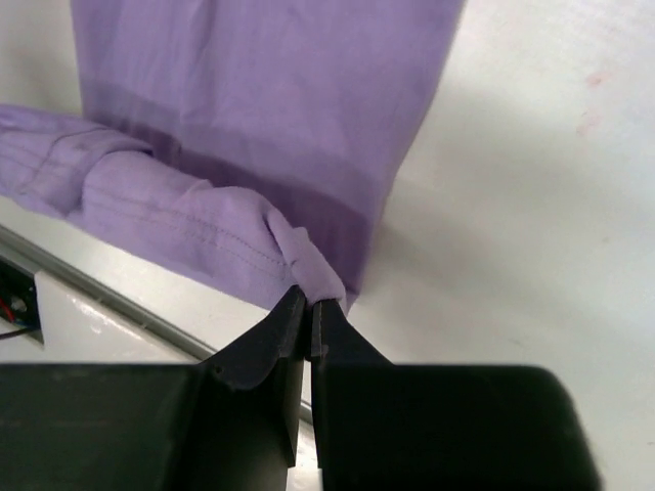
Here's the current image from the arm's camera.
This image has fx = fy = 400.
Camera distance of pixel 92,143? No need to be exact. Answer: 22 centimeters.
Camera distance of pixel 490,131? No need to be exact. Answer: 19 centimeters.
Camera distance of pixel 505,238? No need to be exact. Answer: 22 centimeters.
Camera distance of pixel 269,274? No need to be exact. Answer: 16 centimeters.
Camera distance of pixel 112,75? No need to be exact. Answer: 26 centimeters.
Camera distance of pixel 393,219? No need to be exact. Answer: 24 centimeters.
